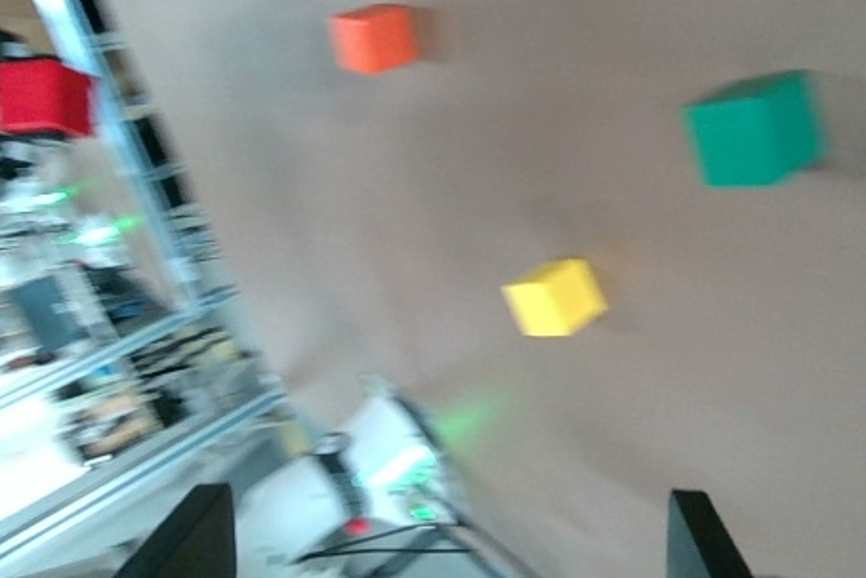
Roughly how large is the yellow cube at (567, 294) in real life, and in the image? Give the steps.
Physical span ≈ 7.5 cm
Opposite edges: (516, 317), (596, 282)
Span in the image = √((596 − 516)² + (317 − 282)²) = 87 px
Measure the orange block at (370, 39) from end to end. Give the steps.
Physical span ≈ 7.7 cm
Opposite edges: (334, 49), (413, 29)
Span in the image = √((413 − 334)² + (49 − 29)²) = 81 px
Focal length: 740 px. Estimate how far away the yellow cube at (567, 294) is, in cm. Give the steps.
Distance from the camera = focal length × physical span / span in the image = 740 × 7.5 / 87 = 63.8 cm
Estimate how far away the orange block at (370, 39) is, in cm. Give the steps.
Distance from the camera = focal length × physical span / span in the image = 740 × 7.7 / 81 = 70.3 cm
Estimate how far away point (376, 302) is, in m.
1.004
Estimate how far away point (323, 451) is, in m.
1.048
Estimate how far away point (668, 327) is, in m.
0.574
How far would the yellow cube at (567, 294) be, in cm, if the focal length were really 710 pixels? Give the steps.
Distance from the camera = focal length × physical span / span in the image = 710 × 7.5 / 87 = 61.2 cm
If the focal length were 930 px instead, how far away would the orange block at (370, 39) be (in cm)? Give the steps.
Distance from the camera = focal length × physical span / span in the image = 930 × 7.7 / 81 = 88.4 cm
